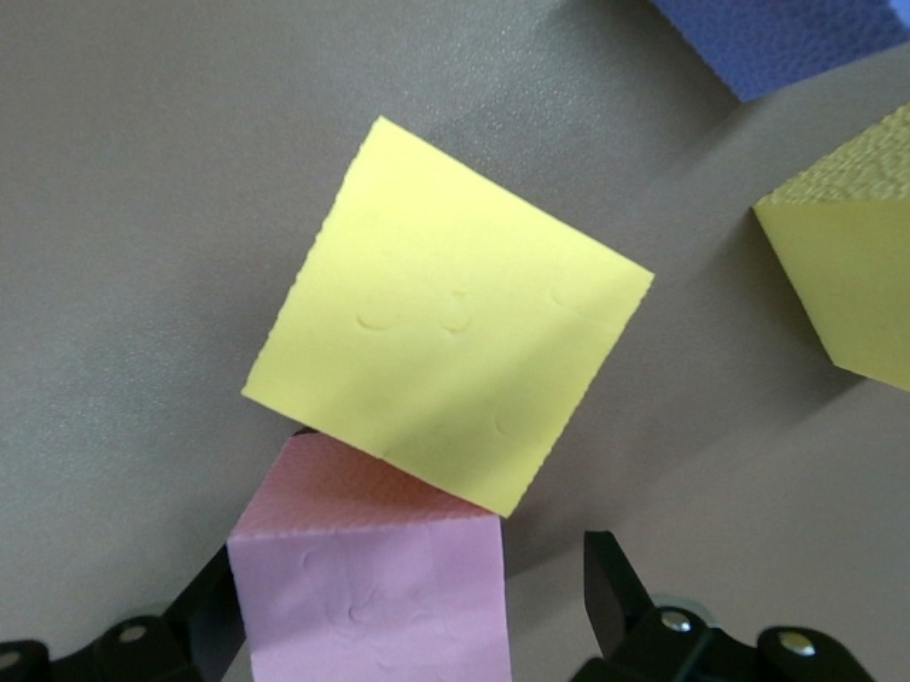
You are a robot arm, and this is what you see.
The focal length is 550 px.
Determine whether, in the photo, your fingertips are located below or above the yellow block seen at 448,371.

below

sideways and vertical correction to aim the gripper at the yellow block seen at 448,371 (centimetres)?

0.8 right, then 6.0 up

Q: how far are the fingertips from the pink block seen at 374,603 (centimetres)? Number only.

4.7

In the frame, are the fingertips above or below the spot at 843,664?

above

